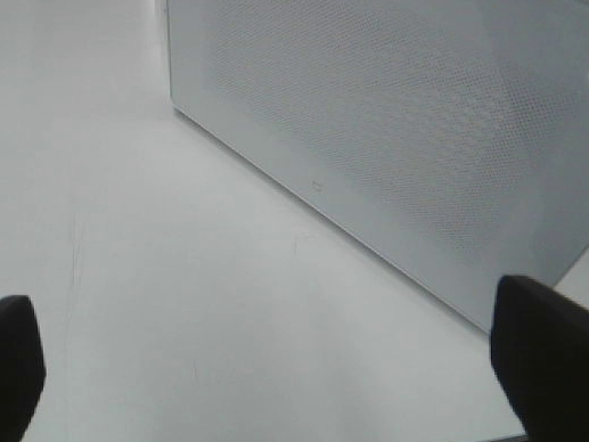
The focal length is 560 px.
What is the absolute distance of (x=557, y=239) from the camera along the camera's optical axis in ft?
1.086

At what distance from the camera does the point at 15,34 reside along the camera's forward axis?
59.2 cm

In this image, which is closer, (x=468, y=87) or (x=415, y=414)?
(x=468, y=87)

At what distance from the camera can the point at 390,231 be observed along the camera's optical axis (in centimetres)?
42.6

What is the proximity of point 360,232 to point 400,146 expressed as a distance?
0.105 meters

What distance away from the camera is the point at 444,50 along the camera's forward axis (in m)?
0.307

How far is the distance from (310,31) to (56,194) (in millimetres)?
253

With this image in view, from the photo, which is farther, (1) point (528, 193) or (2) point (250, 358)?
(2) point (250, 358)

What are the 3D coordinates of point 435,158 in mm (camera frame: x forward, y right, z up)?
(355, 88, 39)

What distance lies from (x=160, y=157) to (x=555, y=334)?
0.439m

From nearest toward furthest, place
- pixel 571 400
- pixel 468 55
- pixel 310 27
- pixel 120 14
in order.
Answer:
pixel 571 400 < pixel 468 55 < pixel 310 27 < pixel 120 14

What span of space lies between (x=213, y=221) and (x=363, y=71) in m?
0.183

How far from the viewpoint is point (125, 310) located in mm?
403

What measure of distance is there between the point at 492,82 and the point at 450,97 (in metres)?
0.027

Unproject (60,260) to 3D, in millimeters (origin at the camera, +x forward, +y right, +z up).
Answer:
(423, -177, -30)

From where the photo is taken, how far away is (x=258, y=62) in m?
0.411

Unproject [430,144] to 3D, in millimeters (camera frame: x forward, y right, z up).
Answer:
(350, 84, 48)

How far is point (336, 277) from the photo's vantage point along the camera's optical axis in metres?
0.442

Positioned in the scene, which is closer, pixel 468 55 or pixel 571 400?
pixel 571 400

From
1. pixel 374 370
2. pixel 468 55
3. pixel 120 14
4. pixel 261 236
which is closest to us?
pixel 468 55

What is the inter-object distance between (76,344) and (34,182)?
16.0 centimetres

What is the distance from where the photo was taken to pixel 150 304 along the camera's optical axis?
40.9 centimetres

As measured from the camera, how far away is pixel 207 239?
1.478 ft
